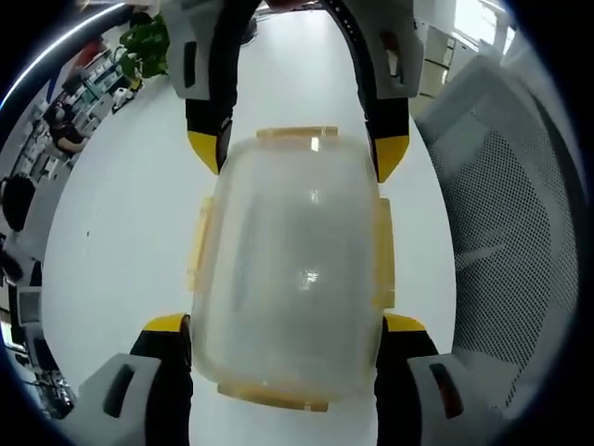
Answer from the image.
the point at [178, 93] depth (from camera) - 7.4cm
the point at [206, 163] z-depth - 12.0cm
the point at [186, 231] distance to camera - 20.1cm
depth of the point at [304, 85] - 27.6cm
